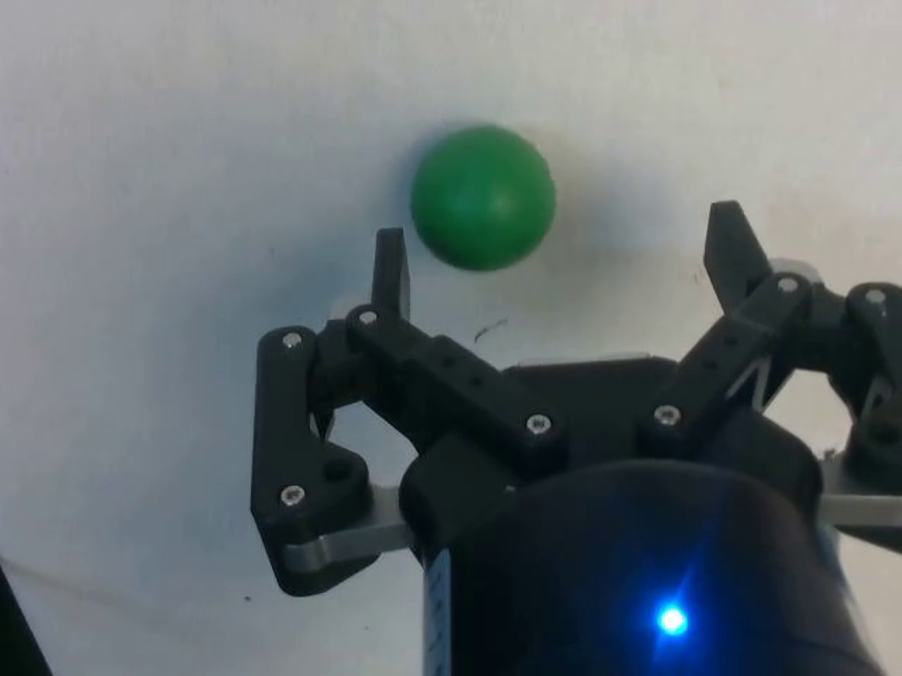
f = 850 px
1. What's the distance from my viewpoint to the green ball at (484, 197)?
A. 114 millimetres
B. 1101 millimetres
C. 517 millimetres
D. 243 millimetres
D
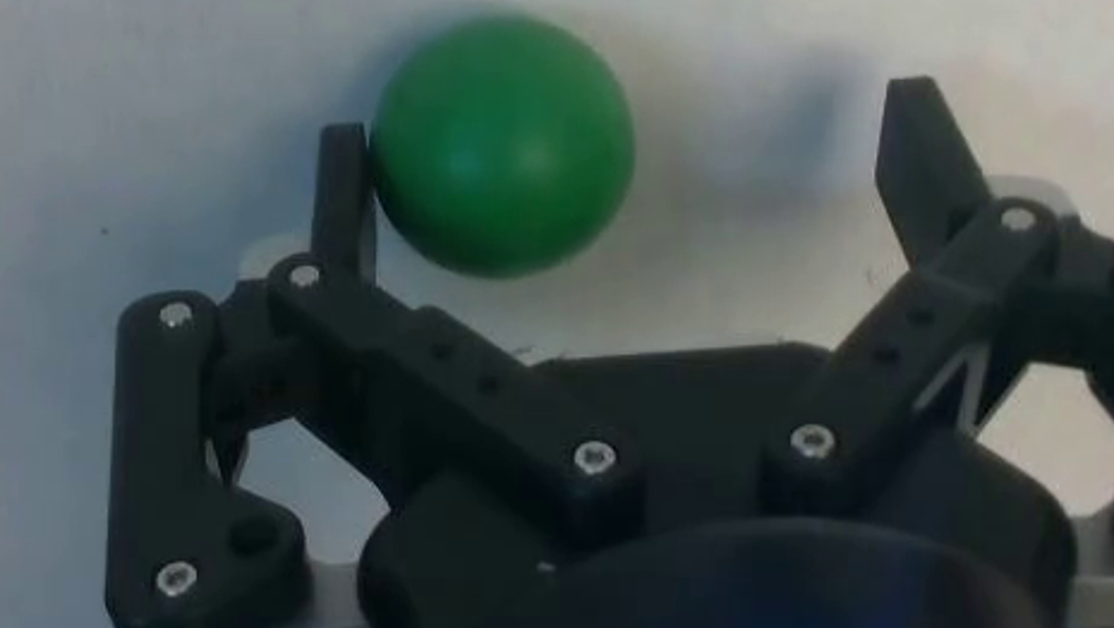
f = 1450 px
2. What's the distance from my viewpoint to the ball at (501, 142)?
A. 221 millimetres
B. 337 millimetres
A
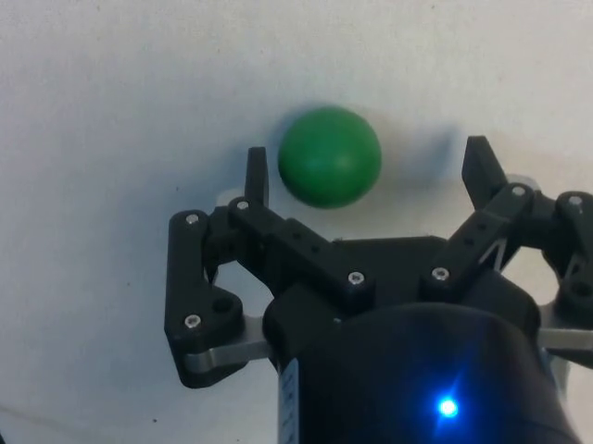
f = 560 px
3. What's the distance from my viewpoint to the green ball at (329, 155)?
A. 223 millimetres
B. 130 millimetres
A
